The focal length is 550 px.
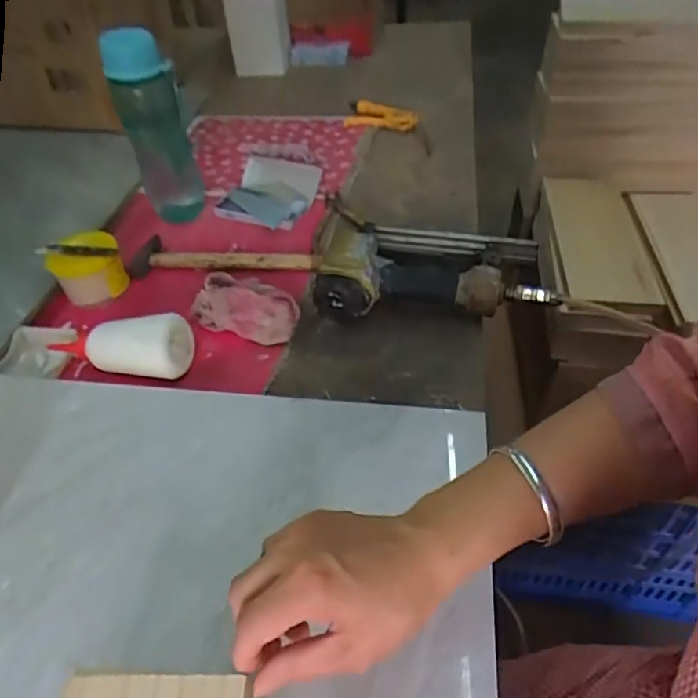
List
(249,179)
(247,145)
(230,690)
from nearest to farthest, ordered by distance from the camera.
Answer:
1. (230,690)
2. (249,179)
3. (247,145)

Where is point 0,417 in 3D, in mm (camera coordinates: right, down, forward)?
(-324, 64, 510)

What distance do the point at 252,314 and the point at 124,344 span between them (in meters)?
0.131

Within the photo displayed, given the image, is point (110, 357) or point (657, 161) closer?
point (110, 357)

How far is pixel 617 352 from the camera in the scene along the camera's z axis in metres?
0.673

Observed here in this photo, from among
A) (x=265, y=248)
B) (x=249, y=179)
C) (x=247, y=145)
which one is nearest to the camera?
(x=265, y=248)

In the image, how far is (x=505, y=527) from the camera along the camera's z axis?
31.2 cm

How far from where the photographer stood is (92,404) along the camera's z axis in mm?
523

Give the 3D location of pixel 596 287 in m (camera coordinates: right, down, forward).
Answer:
(0.411, -0.102, 0.910)

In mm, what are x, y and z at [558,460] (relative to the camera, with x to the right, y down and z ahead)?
(124, 66, 325)

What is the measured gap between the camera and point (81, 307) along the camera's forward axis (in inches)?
26.45

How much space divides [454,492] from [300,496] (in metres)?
0.164

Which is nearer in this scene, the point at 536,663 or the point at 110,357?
the point at 536,663

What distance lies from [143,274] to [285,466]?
374 mm

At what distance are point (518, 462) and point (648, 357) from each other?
10.3cm

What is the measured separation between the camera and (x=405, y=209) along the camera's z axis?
0.780 metres

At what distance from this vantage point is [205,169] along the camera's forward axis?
0.895 metres

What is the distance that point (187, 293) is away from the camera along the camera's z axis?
68.9 centimetres

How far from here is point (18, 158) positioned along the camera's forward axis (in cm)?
97.8

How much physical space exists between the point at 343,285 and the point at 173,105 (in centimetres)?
36.4

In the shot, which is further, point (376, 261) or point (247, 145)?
point (247, 145)

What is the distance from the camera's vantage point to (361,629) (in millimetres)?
281

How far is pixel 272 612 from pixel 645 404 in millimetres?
237
